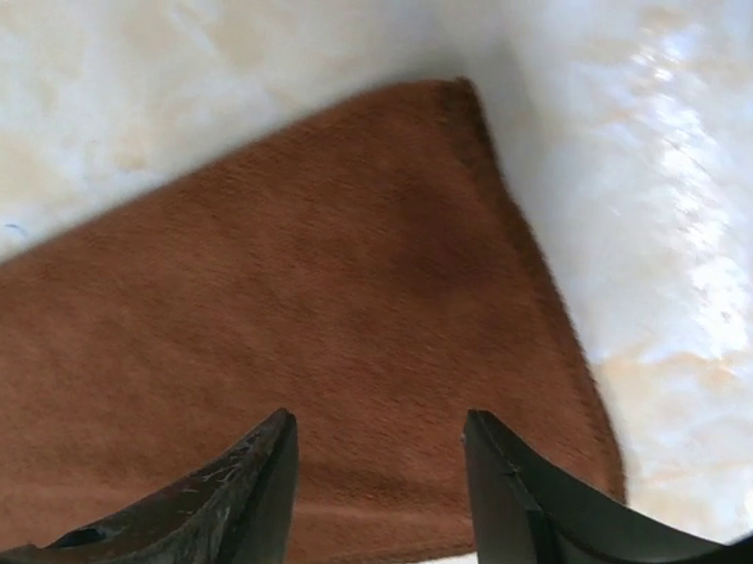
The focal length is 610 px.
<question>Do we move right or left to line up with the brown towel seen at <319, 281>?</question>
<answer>Going by the photo, left.</answer>
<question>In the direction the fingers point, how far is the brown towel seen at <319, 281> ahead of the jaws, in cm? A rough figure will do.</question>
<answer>About 5 cm, forward only.</answer>
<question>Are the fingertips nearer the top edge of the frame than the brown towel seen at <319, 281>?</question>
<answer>No.</answer>
